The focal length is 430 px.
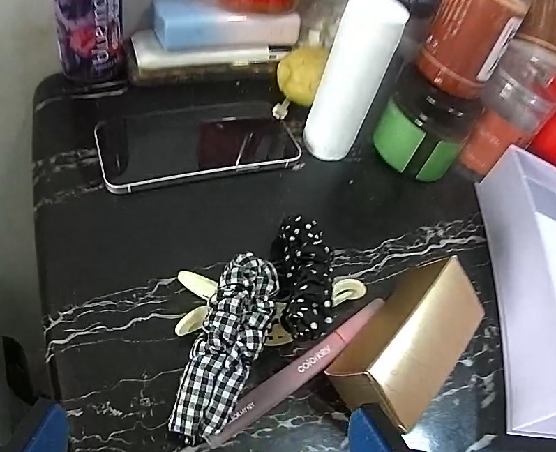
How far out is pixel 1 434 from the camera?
0.399m

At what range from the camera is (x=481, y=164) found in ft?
1.168

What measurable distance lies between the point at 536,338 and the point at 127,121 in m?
0.333

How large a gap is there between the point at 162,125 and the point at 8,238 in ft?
1.103

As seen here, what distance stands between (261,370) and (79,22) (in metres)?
0.286

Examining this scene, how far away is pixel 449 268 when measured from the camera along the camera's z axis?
0.774 ft

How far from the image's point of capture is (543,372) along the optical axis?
8.92 inches

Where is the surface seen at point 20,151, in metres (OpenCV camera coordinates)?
(-0.274, -0.091, 0.402)

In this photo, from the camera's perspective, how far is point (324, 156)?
1.093ft

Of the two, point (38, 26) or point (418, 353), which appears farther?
point (38, 26)

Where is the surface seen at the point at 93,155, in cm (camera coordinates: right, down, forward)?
(-13.0, -5.4, 28.6)

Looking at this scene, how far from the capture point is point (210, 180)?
0.968 feet

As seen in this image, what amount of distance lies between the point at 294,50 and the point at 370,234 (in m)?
0.167

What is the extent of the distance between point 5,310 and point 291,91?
604 millimetres

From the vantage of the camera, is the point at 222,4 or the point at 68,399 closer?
the point at 68,399

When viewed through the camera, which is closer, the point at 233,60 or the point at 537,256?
the point at 537,256

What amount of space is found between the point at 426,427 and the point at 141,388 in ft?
0.552

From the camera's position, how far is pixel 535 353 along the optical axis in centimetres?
24.0

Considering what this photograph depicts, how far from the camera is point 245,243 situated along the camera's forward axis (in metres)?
0.270

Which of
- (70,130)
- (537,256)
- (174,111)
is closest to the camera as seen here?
(537,256)

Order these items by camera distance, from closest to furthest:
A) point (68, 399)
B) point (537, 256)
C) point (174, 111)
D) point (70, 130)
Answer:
point (68, 399)
point (537, 256)
point (70, 130)
point (174, 111)

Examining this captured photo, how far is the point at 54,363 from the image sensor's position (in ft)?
0.648

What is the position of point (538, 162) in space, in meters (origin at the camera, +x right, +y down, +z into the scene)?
(0.236, -0.064, 0.333)
